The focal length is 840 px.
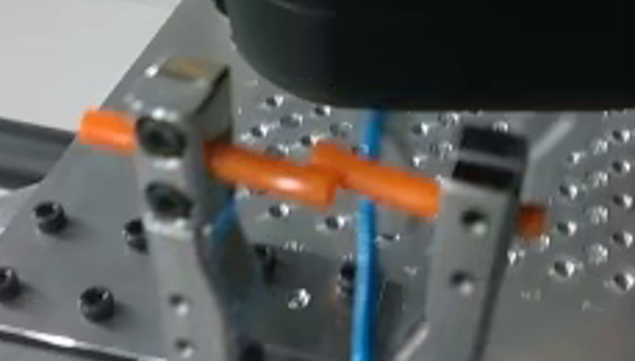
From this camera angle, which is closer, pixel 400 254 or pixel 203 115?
pixel 203 115

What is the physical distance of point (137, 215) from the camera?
0.967ft

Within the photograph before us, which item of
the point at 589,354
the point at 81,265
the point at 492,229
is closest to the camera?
the point at 492,229

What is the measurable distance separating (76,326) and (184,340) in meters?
0.186

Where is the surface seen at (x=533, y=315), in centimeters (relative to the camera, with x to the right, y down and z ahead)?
(6.9, 4.3, 26.6)

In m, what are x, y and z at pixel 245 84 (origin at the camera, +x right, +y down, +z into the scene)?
(-0.029, -0.039, 0.351)

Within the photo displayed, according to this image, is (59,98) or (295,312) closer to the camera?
(295,312)

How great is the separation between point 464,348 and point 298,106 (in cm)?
27.3

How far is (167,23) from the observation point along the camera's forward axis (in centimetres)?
38.2

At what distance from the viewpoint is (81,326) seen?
0.852 feet

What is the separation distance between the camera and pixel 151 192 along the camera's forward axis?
72 mm

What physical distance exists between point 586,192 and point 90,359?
18.1 centimetres

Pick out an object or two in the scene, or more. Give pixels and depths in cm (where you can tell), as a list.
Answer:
- thin orange rod (289, 176): 6.8 cm
- thin blue cable (364, 323)

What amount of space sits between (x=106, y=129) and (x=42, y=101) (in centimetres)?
144.1

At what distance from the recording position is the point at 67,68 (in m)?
1.506

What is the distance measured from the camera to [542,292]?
27.2 cm

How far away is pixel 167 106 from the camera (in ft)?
0.215

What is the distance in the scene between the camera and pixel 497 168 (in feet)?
0.198
